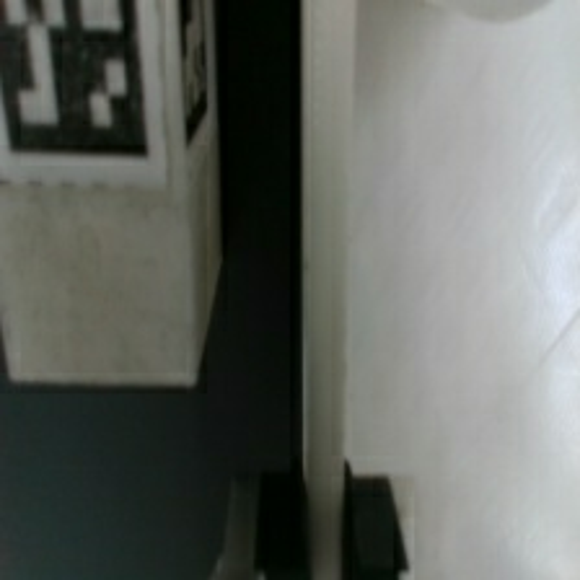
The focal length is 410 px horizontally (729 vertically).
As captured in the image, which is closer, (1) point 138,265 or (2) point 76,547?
(1) point 138,265

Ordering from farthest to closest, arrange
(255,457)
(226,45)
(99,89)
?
(255,457) → (226,45) → (99,89)

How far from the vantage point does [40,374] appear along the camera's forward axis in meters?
0.07

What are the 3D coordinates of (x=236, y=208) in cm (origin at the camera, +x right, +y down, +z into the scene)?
(-1.4, -1.0, 9.7)

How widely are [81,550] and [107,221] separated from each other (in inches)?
3.32

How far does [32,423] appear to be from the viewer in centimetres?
11.1

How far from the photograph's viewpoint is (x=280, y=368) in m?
0.11

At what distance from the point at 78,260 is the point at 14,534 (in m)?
0.09

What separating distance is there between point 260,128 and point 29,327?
0.164 feet

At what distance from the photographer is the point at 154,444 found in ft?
0.37

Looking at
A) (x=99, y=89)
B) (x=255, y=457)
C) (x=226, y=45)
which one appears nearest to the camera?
(x=99, y=89)

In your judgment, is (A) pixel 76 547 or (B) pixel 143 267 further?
(A) pixel 76 547

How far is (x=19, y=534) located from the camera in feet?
0.39

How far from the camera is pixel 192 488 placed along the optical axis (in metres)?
0.12

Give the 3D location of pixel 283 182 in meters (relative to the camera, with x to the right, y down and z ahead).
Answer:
(-0.003, -0.014, 0.096)

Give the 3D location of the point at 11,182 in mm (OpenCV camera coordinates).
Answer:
(-42, -9, 61)

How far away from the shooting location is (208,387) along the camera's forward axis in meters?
0.11

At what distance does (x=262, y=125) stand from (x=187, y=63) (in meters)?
0.03

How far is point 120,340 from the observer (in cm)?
6.8

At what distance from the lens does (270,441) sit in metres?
0.11

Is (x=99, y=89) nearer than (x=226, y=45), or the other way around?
(x=99, y=89)

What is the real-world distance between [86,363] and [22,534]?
7.7 cm
